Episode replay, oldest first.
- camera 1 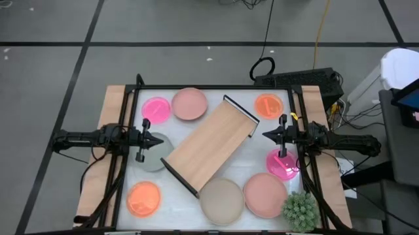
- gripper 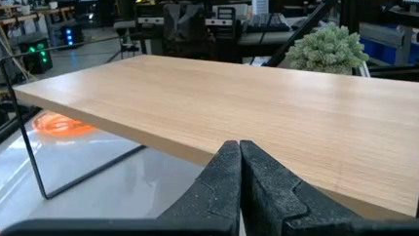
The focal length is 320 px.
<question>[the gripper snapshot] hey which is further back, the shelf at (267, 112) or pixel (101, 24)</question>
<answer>Pixel (101, 24).</answer>
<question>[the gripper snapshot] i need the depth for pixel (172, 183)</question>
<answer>~41.8 centimetres.</answer>
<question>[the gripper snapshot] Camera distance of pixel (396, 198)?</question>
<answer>~13.5 centimetres.</answer>
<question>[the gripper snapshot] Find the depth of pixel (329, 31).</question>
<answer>~63.6 centimetres.</answer>
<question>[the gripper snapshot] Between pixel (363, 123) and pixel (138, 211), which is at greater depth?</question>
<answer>Pixel (138, 211).</answer>
